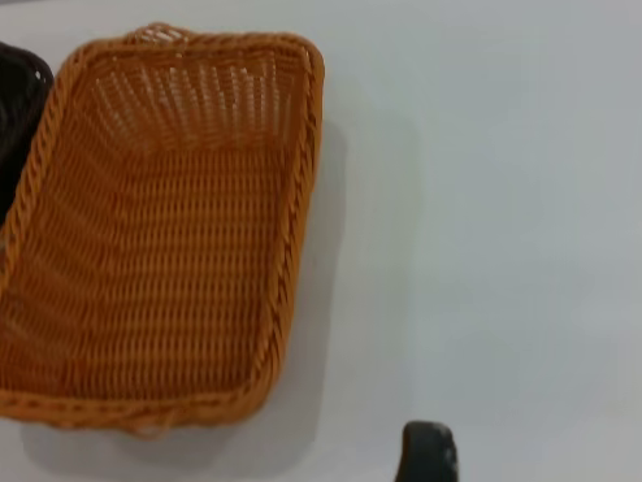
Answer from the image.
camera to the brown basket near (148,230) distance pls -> 60.8 cm
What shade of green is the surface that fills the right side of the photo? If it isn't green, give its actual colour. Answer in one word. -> White
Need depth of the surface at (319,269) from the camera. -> 57.1 cm
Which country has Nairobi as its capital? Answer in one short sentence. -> Nairobi is the capital of Kenya.
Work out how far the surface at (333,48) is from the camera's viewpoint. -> 70.1 cm
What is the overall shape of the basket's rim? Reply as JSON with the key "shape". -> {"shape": "rounded rectangle"}
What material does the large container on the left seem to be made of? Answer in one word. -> Wicker
